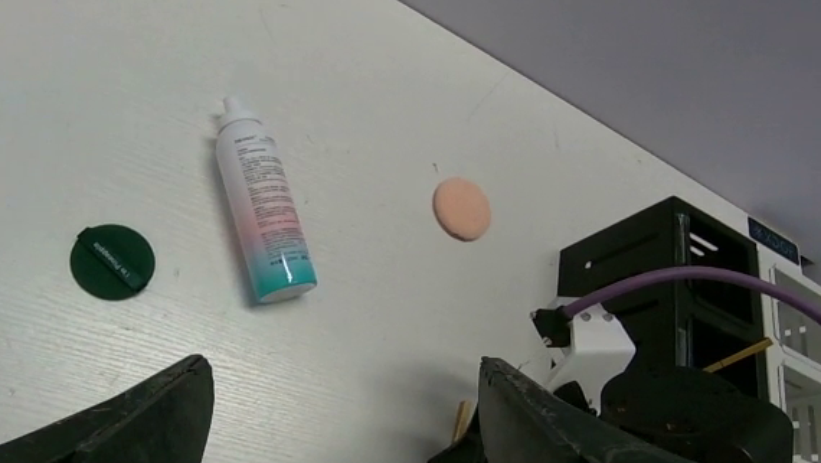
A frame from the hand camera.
### If the camera pans steadily, which direction, left or right, keeps the white tube in view the longest?
(1) left
(2) right
1

### From the camera's angle, does the white tube head right if it's pushed at the peach puff?
(1) yes
(2) no
1

